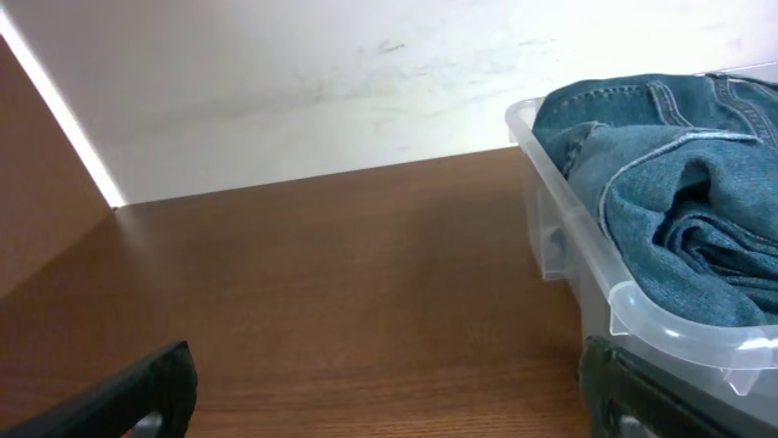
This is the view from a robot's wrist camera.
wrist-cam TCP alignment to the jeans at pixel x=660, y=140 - right: 0.121 metres, up: 0.027 metres
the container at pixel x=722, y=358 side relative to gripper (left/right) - right
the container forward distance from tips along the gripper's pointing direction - 0.022 metres
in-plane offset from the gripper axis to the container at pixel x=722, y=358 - right: 0.107 metres, down: 0.022 metres
